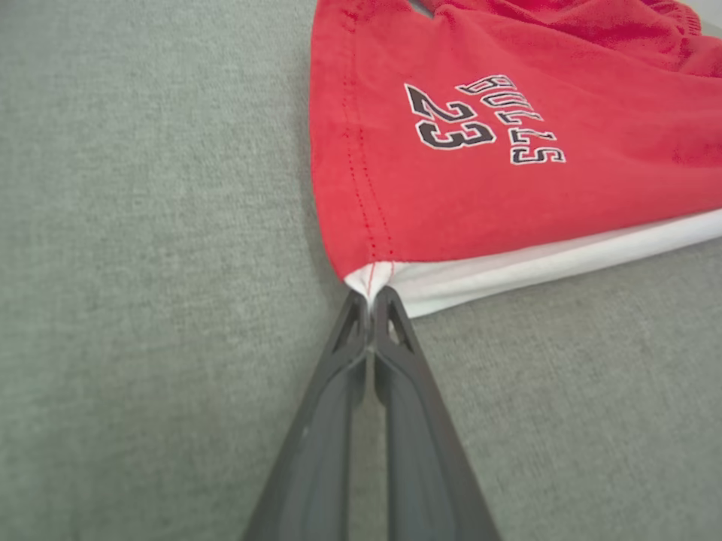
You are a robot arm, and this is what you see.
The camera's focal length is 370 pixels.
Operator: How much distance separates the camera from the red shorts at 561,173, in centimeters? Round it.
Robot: around 14 centimeters
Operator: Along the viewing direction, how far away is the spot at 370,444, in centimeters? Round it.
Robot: around 9 centimeters
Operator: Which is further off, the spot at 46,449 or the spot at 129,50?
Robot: the spot at 129,50
